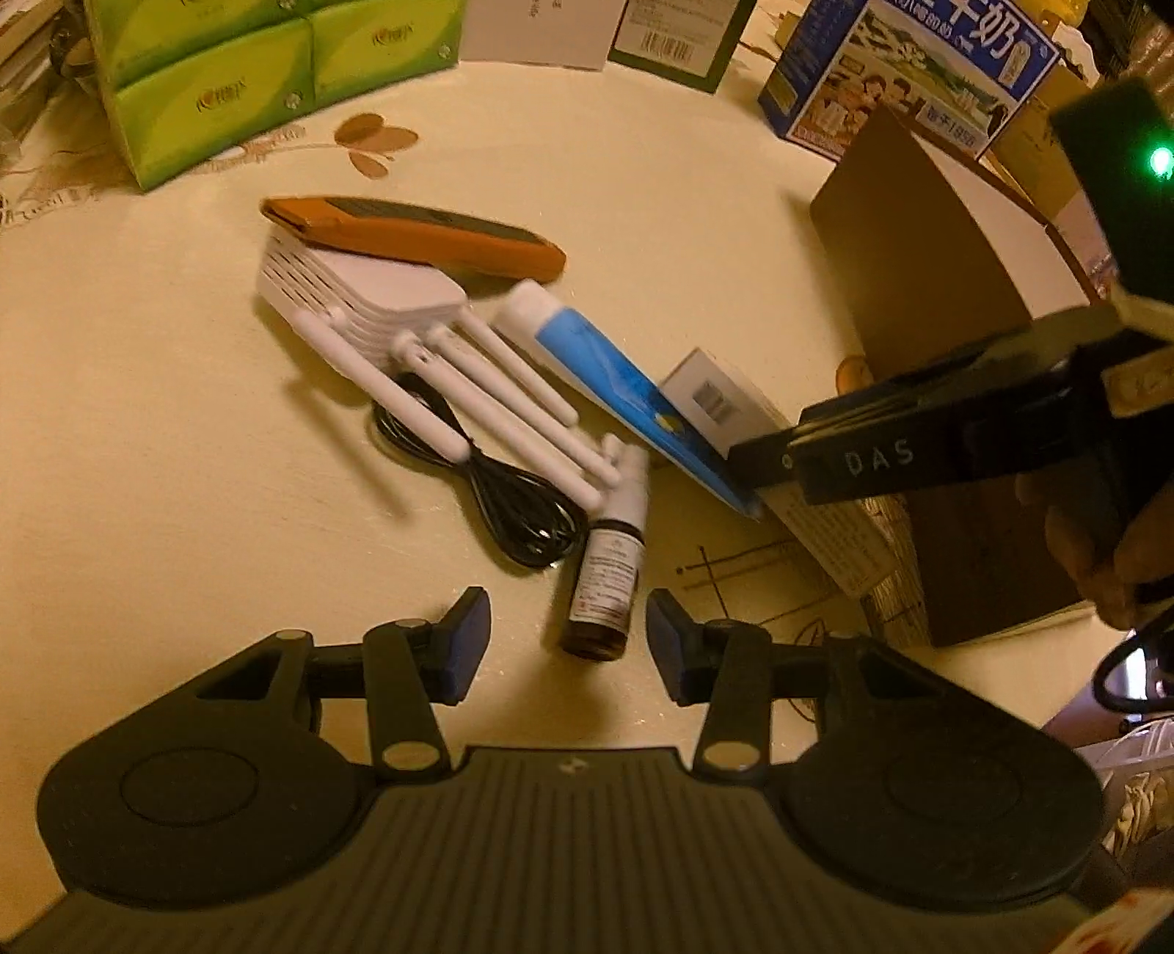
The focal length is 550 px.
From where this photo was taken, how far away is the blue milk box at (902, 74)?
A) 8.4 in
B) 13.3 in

B) 13.3 in

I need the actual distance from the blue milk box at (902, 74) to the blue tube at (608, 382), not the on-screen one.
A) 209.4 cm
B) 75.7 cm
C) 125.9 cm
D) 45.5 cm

D) 45.5 cm

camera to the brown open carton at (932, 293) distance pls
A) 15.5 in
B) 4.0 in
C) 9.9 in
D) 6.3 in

C) 9.9 in

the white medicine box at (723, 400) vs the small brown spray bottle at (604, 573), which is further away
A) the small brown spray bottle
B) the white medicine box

B) the white medicine box

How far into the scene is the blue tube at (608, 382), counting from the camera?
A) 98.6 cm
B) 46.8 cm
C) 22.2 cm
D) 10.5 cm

C) 22.2 cm

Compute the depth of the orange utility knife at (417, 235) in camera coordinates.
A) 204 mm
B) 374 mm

A) 204 mm

